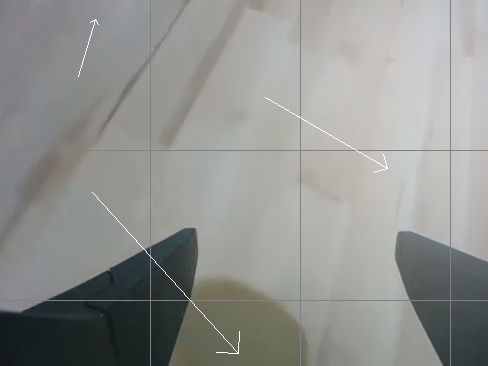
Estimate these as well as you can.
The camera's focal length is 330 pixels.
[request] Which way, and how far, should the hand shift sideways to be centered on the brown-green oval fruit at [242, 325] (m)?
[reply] left: 0.025 m
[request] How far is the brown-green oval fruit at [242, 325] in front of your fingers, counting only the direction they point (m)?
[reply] 0.052 m
